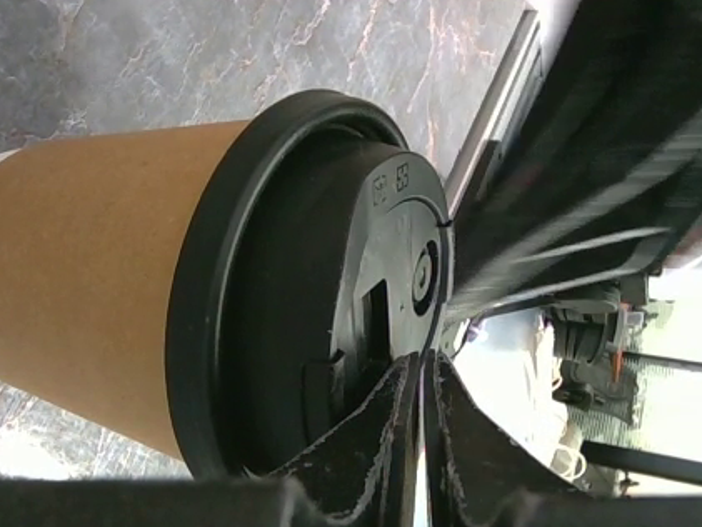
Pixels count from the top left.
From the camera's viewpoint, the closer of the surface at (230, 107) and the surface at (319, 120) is the surface at (319, 120).
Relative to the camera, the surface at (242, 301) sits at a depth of 11.2 cm.
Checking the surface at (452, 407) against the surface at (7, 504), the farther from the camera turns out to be the surface at (452, 407).
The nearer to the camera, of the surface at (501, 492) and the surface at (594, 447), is the surface at (501, 492).
